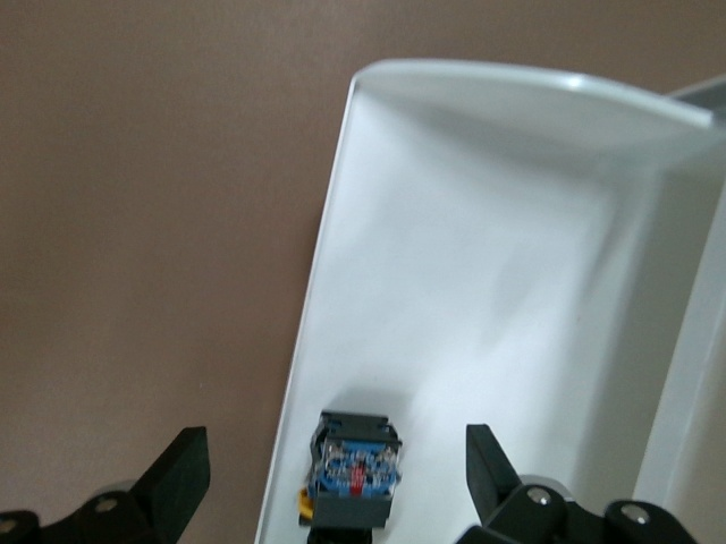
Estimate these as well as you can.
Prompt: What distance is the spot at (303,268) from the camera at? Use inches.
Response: Roughly 10.8 inches from the viewpoint.

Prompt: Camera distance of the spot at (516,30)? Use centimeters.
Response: About 27.3 centimeters.

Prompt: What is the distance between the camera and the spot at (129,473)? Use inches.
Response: Maybe 10.8 inches.

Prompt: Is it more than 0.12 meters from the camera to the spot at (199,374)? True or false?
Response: True

